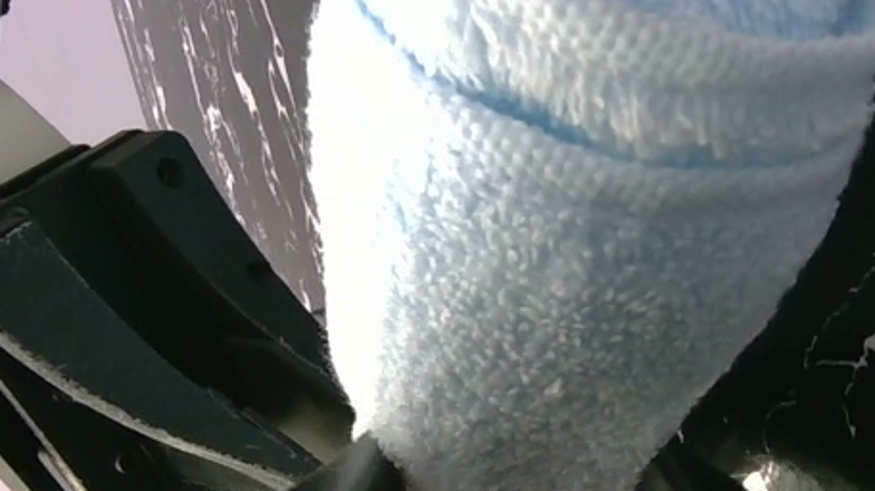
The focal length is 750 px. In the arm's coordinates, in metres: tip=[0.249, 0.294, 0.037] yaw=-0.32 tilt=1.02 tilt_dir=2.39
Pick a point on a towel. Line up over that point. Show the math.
Towel: at (590, 71)
Where the gripper would land: (626, 382)
Offset right in the picture ≈ 0.047 m, after correcting for the viewing angle (in raw pixels, the point is left of the landing spot)
Offset up in the picture ≈ 0.077 m
Picture right, in the arm's axes = (cos(yaw), sin(yaw)) = (cos(-0.32), sin(-0.32)) = (0.949, -0.315)
Picture up, in the arm's axes = (-sin(yaw), cos(yaw)) = (0.315, 0.949)
Move = offset right · picture right + offset up · picture up = 0.047 · (0.949, -0.315) + 0.077 · (0.315, 0.949) = (0.069, 0.058) m
Goal = tip + move = (0.249, 0.294) + (0.069, 0.058) = (0.318, 0.352) m
Length of the move = √(0.069² + 0.058²) = 0.090 m
Lined up to begin with (within 0.02 m)? 0.090 ≥ 0.02, so no
